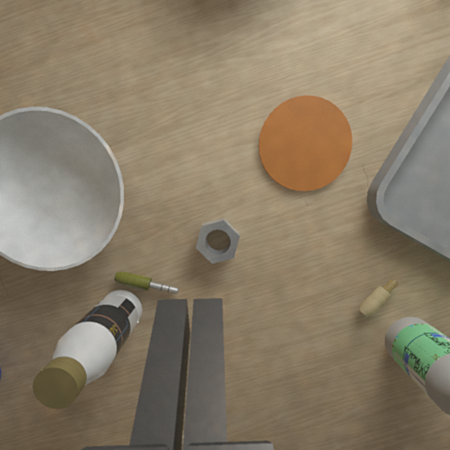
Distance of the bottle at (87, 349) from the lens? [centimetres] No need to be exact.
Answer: Approximately 22 cm.
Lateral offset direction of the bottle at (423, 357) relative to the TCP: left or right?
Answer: Right.
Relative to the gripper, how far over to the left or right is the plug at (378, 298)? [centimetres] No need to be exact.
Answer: Right 17 cm.
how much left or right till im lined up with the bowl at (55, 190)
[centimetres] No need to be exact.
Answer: Left 15 cm.
